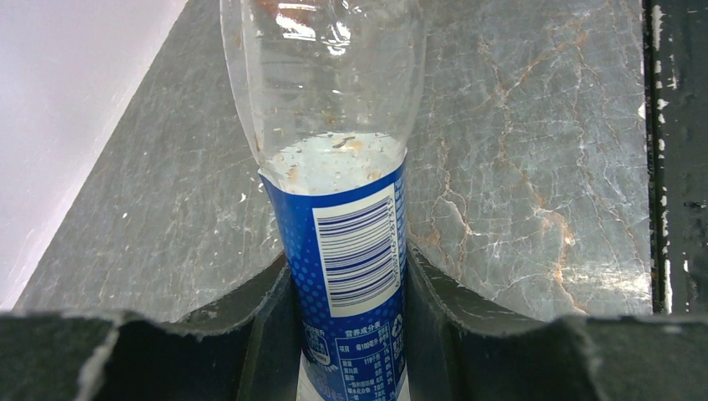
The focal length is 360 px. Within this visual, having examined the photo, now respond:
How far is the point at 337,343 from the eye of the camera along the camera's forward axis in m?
0.102

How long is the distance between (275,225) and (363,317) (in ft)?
0.870

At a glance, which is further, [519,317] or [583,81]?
[583,81]

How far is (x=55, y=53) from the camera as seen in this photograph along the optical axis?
544mm

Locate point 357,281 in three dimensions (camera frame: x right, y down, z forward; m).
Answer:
(-0.001, 0.021, 0.095)

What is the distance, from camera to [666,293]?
205 millimetres

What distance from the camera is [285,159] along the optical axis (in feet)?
0.292

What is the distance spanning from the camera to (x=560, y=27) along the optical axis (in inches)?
12.21

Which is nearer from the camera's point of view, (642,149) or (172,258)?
(642,149)

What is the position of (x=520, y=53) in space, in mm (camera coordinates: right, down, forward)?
(142, -130, 316)

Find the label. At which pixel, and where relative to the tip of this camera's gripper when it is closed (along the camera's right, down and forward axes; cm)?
(355, 251), offset (0.1, -0.6, -5.7)

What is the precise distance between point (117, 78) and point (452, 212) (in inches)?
25.09

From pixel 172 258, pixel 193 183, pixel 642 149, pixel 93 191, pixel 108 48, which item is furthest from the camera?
pixel 108 48

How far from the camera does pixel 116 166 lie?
535 mm

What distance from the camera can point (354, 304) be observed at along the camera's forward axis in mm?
97

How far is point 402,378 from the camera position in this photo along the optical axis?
0.121 metres

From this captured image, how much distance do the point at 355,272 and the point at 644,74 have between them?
292 mm

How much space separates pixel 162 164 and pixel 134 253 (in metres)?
0.125
